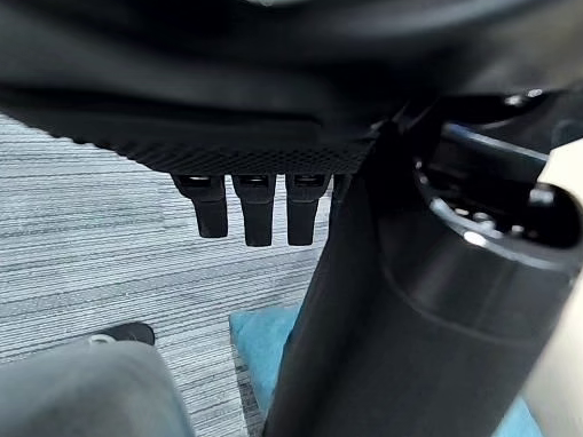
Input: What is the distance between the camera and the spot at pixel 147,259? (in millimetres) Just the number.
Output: 584
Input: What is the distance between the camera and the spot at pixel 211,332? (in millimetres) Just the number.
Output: 596
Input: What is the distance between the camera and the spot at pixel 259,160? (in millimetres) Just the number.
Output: 81
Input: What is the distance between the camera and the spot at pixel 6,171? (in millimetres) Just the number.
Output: 541
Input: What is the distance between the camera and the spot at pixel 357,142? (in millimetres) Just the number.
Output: 68
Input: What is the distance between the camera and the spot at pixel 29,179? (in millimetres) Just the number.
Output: 549
